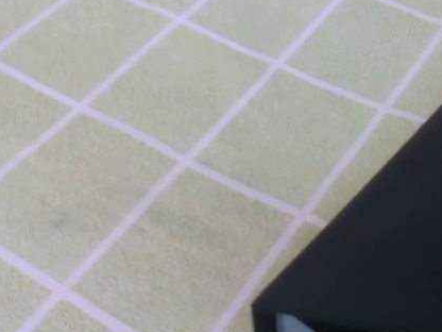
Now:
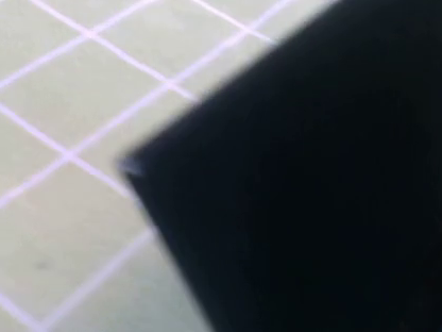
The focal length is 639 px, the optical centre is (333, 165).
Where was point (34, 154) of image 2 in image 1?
[43, 111]
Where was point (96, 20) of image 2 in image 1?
out of view
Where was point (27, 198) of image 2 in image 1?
[40, 156]
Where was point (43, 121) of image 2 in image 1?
[48, 76]
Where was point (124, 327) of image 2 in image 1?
[157, 276]
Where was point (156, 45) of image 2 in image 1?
out of view
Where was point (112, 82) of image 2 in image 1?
[116, 26]
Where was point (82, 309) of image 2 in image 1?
[110, 263]
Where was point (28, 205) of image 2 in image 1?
[42, 164]
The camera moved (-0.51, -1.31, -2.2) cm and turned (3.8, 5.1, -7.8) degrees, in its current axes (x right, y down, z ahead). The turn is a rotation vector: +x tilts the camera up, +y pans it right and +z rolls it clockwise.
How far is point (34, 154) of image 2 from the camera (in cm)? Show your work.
Same point in image 1: (43, 111)
Lens distortion: small
Corrected for the turn = (43, 111) rotated by (-3.8, -5.1, 7.8) degrees = (-19, 108)
Shift in x = -19 - 34 = -53 px
Pixels from centre = -19 - 333 = -352 px
Depth = (focal length × move right - pixels from centre × move ahead) / shift = (639 × (-0.51) - (-352) × (-2.2)) / (-53) = (-325.89 - 774.4) / (-53) = -1100.29 / (-53) = 20.8 cm
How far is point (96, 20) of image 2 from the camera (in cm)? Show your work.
Same point in image 1: out of view, so can't triangulate
Estimated depth ≈ 25.6 cm
